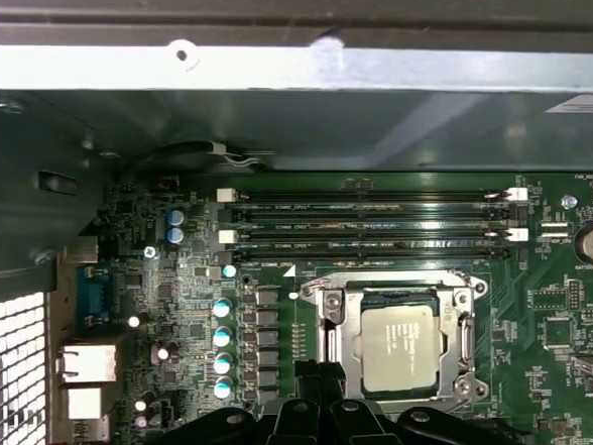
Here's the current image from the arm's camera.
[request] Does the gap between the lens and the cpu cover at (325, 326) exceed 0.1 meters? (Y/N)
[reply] Y
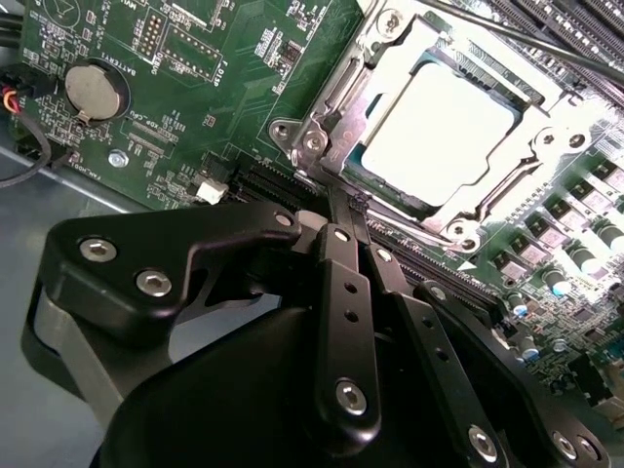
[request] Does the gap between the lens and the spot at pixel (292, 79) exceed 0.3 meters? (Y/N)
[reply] N
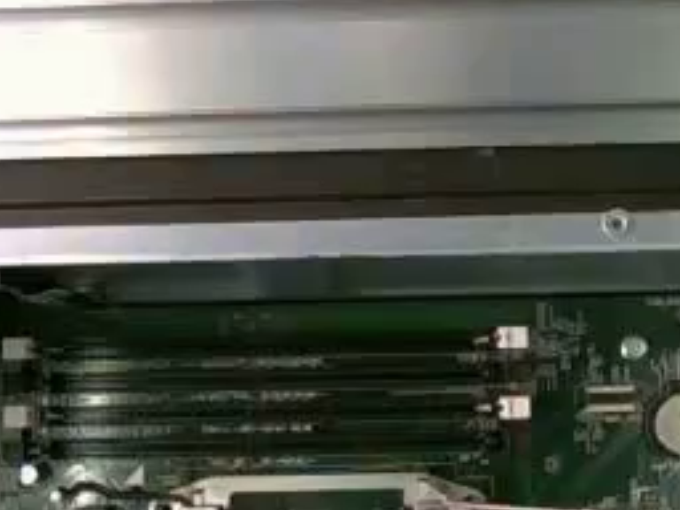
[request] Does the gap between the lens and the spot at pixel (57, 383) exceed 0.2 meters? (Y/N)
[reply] Y
